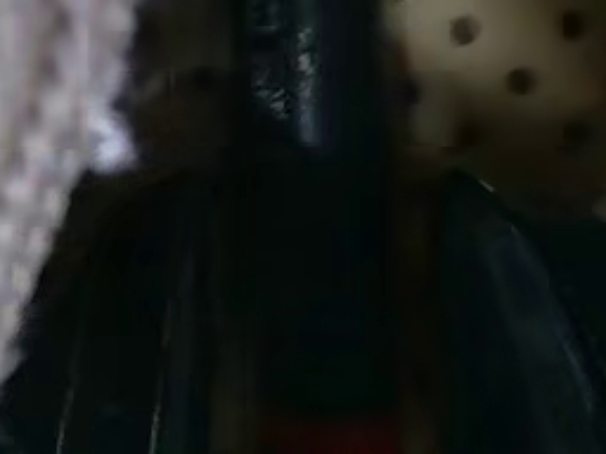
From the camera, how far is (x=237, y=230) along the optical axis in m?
0.099

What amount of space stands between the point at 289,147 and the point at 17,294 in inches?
1.56

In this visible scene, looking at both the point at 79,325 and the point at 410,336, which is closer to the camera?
the point at 79,325

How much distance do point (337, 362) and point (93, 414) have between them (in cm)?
3.9

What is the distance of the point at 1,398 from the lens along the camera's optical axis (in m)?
0.063

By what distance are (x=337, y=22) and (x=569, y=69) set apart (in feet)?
0.087

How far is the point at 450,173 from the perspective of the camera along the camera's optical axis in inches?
3.48

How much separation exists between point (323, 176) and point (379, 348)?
19mm

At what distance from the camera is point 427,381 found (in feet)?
0.330

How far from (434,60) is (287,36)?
0.017 metres

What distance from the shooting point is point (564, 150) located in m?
0.102

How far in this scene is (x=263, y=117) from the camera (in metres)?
0.095

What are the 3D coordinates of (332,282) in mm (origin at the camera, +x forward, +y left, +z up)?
(97, -3, -5)

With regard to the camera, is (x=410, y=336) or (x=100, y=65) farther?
(x=410, y=336)

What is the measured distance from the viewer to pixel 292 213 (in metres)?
0.096

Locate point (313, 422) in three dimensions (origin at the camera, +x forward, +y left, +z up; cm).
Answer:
(9.9, -0.1, -2.0)

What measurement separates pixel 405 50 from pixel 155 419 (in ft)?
0.175

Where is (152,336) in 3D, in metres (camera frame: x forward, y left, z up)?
(0.069, 0.011, -0.008)

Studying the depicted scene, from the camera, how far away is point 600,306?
7.2 cm

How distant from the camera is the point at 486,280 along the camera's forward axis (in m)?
0.076
